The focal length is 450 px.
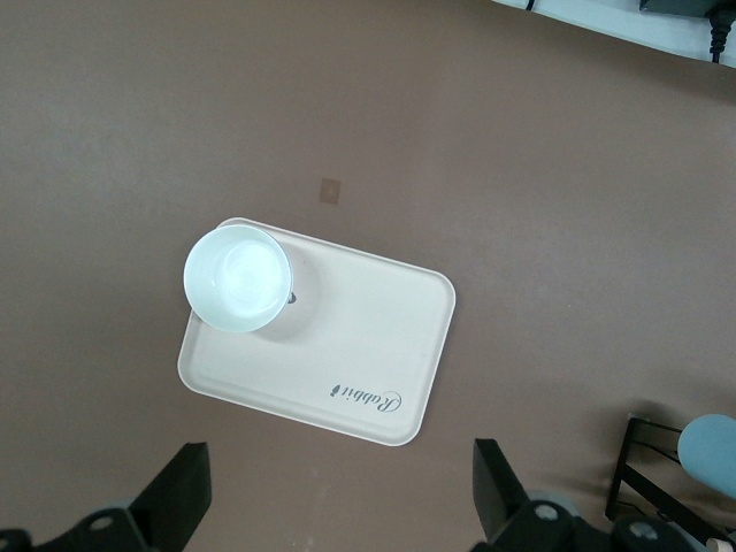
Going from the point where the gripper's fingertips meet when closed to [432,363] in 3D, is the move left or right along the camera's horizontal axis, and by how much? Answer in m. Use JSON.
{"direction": "right", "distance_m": 0.086}

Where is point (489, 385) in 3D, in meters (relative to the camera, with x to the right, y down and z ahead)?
(0.146, 0.130, 0.551)

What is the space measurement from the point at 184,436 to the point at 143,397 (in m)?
0.07

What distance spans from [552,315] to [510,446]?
17.1 centimetres

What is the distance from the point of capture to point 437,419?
0.55m

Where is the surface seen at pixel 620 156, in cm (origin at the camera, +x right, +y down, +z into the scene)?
(30.8, -15.3, 54.7)

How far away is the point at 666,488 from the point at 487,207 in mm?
416

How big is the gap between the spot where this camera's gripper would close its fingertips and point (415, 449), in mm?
419

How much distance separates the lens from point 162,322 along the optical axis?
549 millimetres

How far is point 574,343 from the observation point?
0.55 m

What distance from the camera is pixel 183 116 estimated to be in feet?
1.79

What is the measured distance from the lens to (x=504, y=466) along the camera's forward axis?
12.9cm

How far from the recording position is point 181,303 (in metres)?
0.55

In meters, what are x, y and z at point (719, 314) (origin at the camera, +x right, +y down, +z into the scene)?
(0.433, 0.042, 0.550)

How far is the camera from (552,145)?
546 mm

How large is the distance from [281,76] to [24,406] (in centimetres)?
51.9

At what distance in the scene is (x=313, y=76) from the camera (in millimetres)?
544

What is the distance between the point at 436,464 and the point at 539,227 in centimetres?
32.0

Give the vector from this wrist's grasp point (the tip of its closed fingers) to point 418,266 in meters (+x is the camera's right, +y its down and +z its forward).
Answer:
(0.067, -0.080, 0.384)

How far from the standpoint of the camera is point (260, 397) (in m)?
0.55

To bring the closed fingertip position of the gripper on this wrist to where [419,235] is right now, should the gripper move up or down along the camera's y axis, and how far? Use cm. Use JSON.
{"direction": "up", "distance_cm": 11.8}

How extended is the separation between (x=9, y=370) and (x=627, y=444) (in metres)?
0.77
